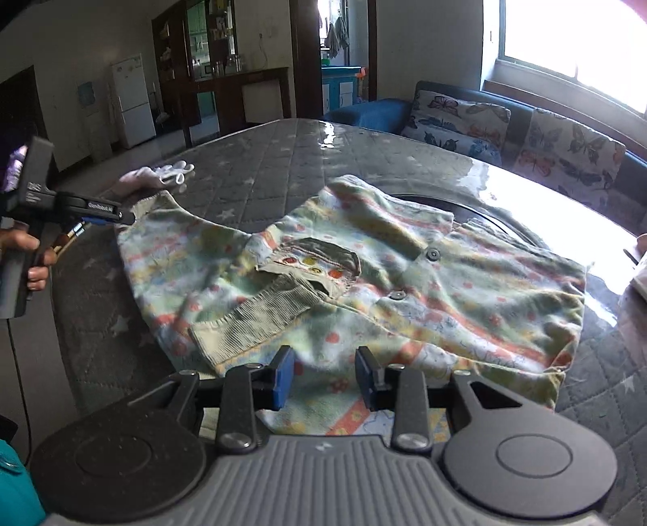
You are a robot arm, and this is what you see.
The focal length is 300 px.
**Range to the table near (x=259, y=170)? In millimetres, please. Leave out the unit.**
467

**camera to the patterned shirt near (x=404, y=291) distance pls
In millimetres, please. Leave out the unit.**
245

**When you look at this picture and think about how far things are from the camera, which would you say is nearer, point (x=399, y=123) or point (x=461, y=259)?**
point (x=461, y=259)

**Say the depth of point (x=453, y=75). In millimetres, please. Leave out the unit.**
1526

